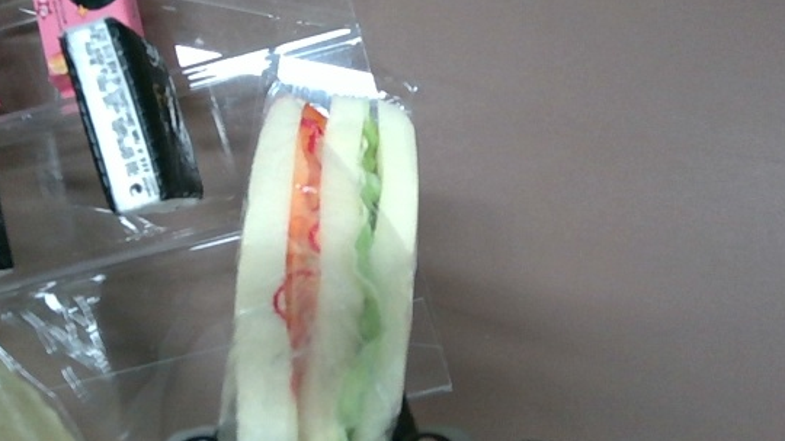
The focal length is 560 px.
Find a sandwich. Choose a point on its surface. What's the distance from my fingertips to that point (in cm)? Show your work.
Where the fingertips would meet: pixel (327, 397), depth ≈ 15.5 cm
Sandwich: pixel (329, 248), depth ≈ 12.7 cm
Forward = object depth - fingertip depth = 12.7 - 15.5 = -2.8 cm
Right of the fingertips ≈ 0.2 cm
Down from the fingertips ≈ -4.3 cm
Straight-line distance = √(forward² + right² + down²) = √((-2.8)² + 0.2² + (-4.3)²) = 5.1 cm
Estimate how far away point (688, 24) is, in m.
0.343
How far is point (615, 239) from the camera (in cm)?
34.7
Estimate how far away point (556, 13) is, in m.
0.346
